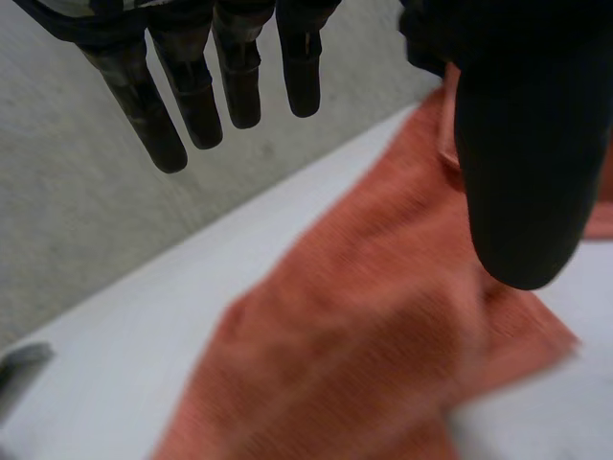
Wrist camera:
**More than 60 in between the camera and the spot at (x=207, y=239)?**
No.

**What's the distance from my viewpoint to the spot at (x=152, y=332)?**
15.7 in.

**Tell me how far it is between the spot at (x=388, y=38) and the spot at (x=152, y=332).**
33.1 in.

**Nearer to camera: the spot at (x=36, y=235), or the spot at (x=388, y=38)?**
The spot at (x=36, y=235).

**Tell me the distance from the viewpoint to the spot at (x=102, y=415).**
11.8 in.

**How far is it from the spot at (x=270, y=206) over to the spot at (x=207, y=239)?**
4.8 in.

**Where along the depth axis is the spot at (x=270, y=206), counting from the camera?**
25.7 in.

